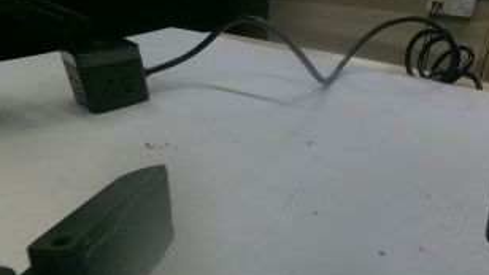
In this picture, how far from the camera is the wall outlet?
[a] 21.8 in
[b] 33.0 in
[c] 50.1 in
[c]
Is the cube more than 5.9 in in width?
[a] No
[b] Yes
[a]
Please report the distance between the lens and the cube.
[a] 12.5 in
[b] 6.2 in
[a]
